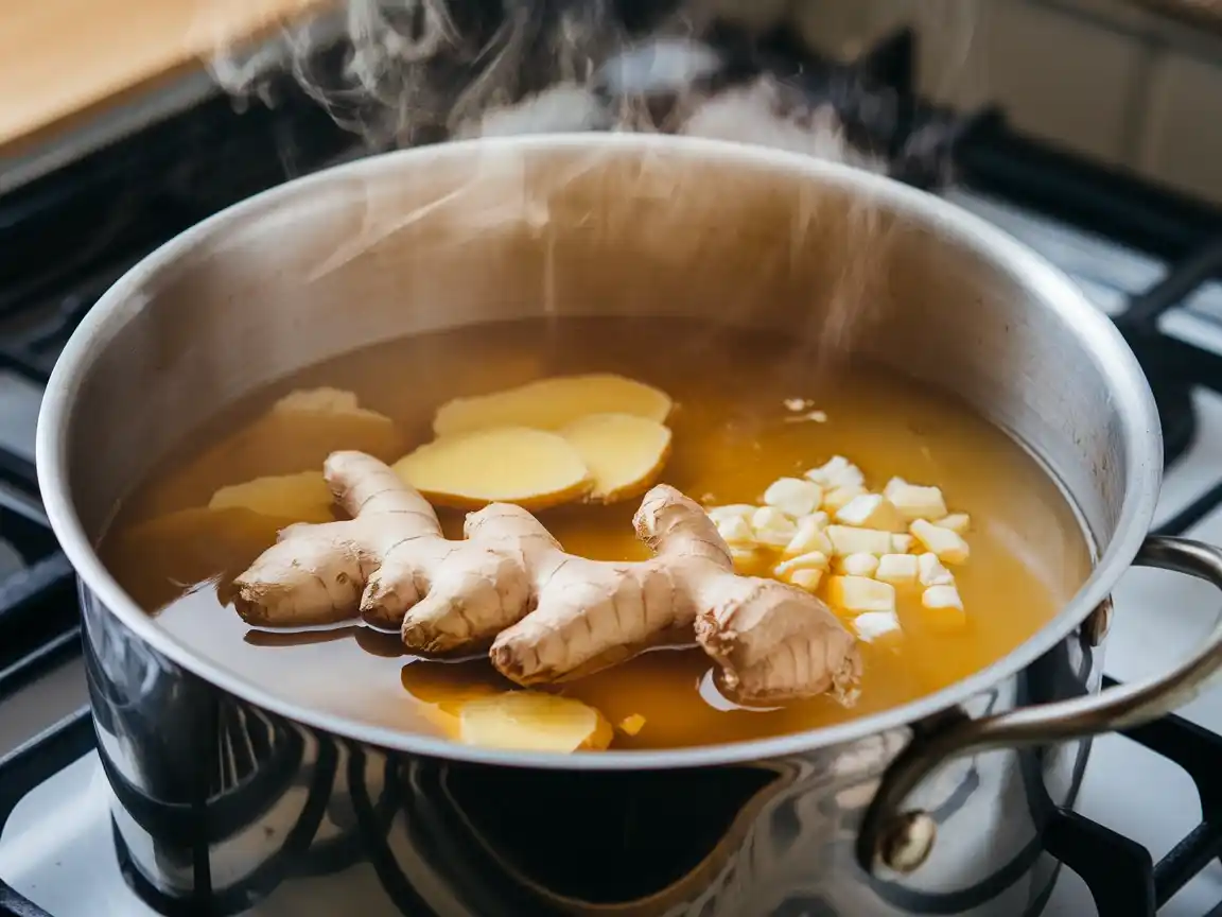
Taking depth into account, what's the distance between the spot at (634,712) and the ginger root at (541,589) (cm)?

It comes to 3.4 cm.

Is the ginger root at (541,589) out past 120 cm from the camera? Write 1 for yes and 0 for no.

0

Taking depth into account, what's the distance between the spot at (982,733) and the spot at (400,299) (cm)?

About 25.8 cm apart.

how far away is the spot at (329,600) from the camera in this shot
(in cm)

I'd estimate 53.1 cm.

